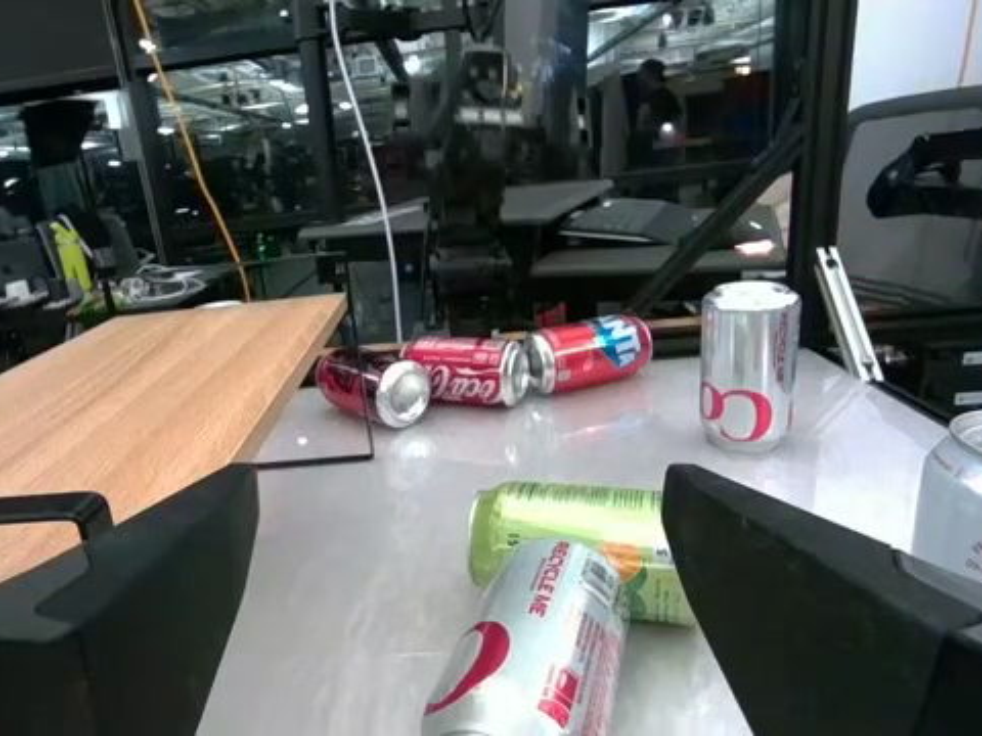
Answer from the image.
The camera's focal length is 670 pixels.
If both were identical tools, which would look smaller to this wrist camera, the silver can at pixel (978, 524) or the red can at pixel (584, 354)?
The red can.
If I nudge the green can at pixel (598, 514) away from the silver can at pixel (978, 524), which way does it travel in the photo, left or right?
Left.
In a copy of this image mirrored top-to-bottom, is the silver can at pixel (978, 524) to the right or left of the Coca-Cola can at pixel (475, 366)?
Right.
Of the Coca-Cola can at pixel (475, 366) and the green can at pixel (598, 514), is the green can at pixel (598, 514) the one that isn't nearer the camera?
No.
